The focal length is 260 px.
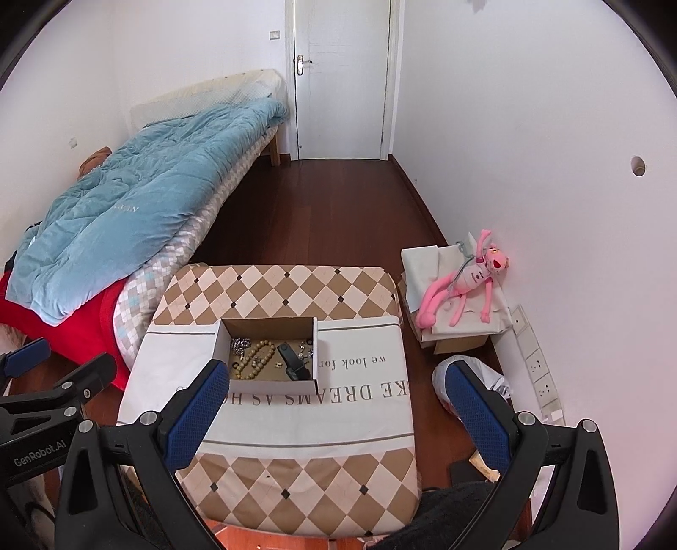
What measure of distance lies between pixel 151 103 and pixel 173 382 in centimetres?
255.4

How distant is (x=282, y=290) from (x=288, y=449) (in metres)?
0.345

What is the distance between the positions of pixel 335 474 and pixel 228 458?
17.8 cm

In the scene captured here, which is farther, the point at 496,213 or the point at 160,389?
the point at 496,213

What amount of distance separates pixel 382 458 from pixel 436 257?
0.841m

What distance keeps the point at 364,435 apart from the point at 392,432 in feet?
0.155

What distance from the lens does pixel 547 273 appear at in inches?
23.08

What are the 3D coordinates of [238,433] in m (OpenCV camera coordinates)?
(-0.166, 0.246, 0.371)

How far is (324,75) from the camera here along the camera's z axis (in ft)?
5.479

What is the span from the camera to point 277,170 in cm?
212.0

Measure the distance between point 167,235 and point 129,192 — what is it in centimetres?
48.1

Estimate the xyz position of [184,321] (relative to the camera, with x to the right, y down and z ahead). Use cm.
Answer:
(-34.6, 7.6, 52.0)

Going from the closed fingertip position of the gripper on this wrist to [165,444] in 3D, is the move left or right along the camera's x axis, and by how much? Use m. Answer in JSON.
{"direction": "left", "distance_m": 0.053}

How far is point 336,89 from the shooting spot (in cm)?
177.4

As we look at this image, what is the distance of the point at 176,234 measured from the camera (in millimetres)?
724

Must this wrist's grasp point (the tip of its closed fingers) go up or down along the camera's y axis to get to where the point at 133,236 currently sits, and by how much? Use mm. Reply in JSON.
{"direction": "up", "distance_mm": 174}

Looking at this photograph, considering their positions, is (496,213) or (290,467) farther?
(496,213)

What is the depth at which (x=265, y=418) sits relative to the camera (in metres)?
0.393

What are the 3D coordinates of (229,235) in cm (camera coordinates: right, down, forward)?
(-64.3, -31.4, 146.7)

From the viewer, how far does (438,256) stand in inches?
40.01

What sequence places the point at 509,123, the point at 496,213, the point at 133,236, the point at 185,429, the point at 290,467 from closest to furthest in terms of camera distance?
1. the point at 185,429
2. the point at 290,467
3. the point at 133,236
4. the point at 509,123
5. the point at 496,213

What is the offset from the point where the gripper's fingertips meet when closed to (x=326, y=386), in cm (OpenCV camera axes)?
(-1.9, 13.7, 30.9)

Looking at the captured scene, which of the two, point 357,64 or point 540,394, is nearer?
point 540,394

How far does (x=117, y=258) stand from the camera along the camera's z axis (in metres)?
0.496

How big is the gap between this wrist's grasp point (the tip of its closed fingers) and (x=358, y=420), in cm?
32.7

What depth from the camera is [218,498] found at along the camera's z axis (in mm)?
285

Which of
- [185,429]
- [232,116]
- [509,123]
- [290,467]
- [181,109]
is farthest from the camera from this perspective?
[181,109]
